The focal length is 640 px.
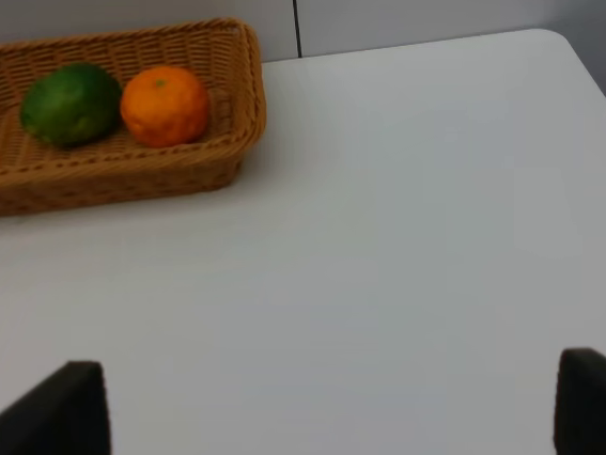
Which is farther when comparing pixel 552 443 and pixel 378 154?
pixel 378 154

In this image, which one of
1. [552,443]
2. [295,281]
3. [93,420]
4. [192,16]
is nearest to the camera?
[93,420]

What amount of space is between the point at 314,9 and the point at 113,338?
384 mm

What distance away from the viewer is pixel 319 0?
25.40 inches

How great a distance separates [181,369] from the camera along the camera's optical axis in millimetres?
435

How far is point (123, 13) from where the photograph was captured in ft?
2.095

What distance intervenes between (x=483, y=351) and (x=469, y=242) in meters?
0.096

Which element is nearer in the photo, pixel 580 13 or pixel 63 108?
pixel 63 108

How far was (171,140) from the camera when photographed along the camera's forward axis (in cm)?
56.1

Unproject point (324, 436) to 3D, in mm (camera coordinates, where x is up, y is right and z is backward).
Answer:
(-126, 13, -392)

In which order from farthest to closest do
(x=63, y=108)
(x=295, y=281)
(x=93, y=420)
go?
(x=63, y=108), (x=295, y=281), (x=93, y=420)

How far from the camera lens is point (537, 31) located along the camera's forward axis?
27.00 inches

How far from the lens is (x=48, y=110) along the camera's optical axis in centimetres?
55.3

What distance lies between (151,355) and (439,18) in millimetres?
452

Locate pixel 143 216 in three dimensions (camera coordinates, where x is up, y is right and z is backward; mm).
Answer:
(9, -134, -543)

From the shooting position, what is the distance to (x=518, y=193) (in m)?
0.518

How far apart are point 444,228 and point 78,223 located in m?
0.301

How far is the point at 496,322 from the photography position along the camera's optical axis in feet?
1.430

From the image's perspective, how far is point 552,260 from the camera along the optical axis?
1.534 ft

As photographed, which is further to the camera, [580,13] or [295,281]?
[580,13]

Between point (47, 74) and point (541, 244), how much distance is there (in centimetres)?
48.4

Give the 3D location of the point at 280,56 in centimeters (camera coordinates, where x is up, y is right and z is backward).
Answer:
(18.3, -2.4, -68.9)

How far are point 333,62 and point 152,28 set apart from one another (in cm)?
18.7
